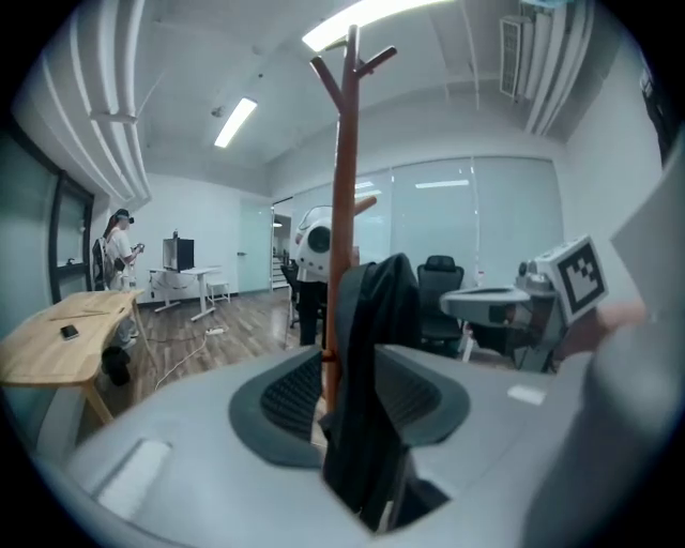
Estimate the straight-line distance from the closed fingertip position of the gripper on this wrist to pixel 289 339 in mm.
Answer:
2234

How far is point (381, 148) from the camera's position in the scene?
220.6 centimetres

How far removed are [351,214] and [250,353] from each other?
2033mm

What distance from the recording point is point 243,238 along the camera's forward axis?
139.03 inches

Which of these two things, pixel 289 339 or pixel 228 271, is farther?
pixel 228 271

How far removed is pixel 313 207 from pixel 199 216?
2.477 m

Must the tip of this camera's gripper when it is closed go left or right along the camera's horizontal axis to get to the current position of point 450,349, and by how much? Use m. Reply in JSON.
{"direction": "right", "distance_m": 1.272}

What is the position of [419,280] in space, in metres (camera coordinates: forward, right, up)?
(1.842, 0.913, -0.143)

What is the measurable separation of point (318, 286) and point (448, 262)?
57.39 inches

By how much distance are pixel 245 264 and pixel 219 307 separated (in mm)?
1278

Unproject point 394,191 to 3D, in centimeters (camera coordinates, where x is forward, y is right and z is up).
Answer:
(217.1, 74.6, 114.7)

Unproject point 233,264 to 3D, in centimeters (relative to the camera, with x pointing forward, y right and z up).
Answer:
(339.7, -259.8, 10.1)

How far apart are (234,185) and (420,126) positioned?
400.3 centimetres

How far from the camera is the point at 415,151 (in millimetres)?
1919

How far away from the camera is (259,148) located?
115.90 inches

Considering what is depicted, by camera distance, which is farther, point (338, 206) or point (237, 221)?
point (237, 221)

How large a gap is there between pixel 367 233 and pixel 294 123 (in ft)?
8.248

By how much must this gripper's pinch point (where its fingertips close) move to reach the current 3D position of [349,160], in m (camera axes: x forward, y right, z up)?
(0.100, 0.001, 0.214)

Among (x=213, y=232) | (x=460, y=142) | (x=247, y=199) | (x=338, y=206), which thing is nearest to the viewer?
(x=338, y=206)

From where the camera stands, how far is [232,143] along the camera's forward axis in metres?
2.577

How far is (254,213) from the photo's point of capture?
3.696 meters

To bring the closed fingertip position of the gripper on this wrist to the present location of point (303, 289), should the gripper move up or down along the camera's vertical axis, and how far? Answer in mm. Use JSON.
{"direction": "down", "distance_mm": 130}

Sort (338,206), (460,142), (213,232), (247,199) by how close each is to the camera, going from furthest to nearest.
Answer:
(247,199) → (213,232) → (460,142) → (338,206)

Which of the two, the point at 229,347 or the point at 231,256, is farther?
the point at 231,256

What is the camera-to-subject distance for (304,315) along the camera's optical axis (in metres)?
1.428

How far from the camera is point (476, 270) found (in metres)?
1.631

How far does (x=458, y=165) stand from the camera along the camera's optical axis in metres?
1.631
